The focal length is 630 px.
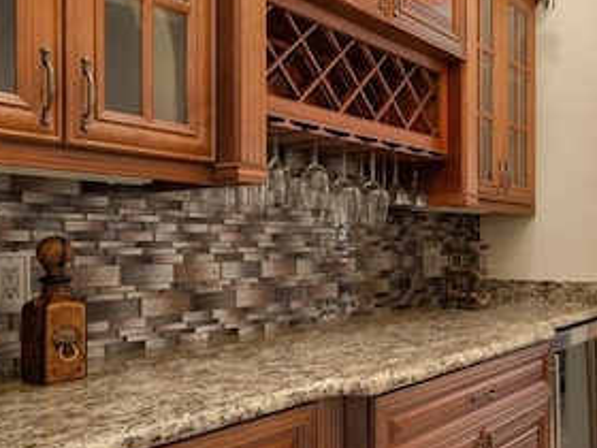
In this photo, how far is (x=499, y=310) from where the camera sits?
2.46 m

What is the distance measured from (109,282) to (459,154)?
125 centimetres

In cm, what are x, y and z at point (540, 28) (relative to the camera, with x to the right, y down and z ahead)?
(110, -89, 274)

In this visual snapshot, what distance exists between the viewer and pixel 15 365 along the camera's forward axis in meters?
1.49

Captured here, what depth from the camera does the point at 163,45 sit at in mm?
1415

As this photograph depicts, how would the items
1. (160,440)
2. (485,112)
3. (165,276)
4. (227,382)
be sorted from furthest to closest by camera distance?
(485,112) → (165,276) → (227,382) → (160,440)

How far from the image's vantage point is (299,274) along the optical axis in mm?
2135

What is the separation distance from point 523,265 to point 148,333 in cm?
177

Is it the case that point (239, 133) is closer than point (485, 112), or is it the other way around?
point (239, 133)

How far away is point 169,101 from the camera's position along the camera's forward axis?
1.42 metres

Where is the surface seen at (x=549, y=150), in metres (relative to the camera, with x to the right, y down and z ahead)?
(1.14, -0.33, 2.70)

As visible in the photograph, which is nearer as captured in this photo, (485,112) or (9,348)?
(9,348)

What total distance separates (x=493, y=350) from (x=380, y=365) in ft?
1.37

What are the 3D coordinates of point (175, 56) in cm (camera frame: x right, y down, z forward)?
(-25, -36, 143)

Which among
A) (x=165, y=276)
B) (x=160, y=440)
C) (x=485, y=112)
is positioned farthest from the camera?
(x=485, y=112)

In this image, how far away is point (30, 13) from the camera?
121 cm

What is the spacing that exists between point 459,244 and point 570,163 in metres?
0.62

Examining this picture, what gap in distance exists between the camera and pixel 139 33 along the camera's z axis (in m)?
1.37

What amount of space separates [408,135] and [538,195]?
1003mm

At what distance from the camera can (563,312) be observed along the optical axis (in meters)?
2.32

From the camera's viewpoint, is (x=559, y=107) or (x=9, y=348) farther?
(x=559, y=107)

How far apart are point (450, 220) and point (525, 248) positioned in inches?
14.6

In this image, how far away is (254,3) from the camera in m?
1.50
